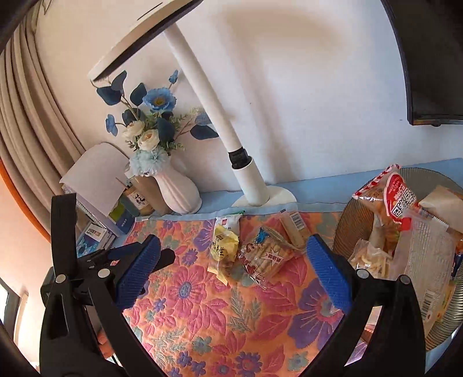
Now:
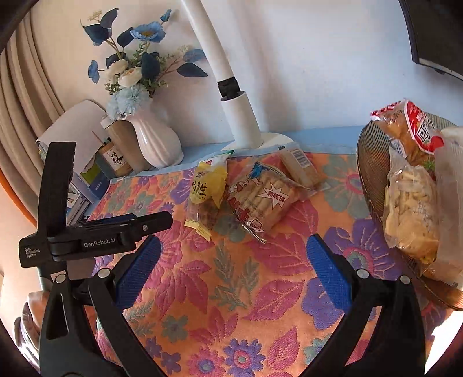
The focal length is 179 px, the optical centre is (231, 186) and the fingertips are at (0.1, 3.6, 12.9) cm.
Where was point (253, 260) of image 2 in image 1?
[257, 300]
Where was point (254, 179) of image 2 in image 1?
[259, 244]
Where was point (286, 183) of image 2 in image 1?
[283, 247]
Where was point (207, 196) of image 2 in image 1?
[224, 255]
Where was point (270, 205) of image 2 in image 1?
[269, 264]
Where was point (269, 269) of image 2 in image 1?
[268, 307]
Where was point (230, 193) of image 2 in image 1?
[241, 253]
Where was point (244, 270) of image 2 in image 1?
[251, 307]
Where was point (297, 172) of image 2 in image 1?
[293, 234]
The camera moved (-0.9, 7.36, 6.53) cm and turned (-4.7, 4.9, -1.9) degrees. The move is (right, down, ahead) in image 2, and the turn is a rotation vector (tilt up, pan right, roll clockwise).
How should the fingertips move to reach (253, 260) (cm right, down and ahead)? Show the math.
In image 1: (257, 300)
Lens distortion: too large to triangulate
Depth by eye ≈ 17.6 cm
Right of the camera ≈ 2.3 cm
Down from the camera ≈ 7.8 cm
From the fingertips = (right, down, depth) − fingertips = (2.3, 7.8, 17.6) − (0.1, 3.6, 12.9) = (2.2, 4.2, 4.7) cm
Is that point where the fingertips would close? no
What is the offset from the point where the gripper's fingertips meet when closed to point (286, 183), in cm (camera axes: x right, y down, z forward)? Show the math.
In image 1: (283, 247)
Lens distortion: too large to triangulate
Depth by eye ≈ 18.9 cm
Right of the camera ≈ 6.1 cm
Down from the camera ≈ -0.3 cm
From the fingertips = (right, down, depth) − fingertips = (6.1, -0.3, 18.9) − (0.1, 3.6, 12.9) = (6.0, -3.9, 6.0) cm
Is that point where the fingertips would close? no
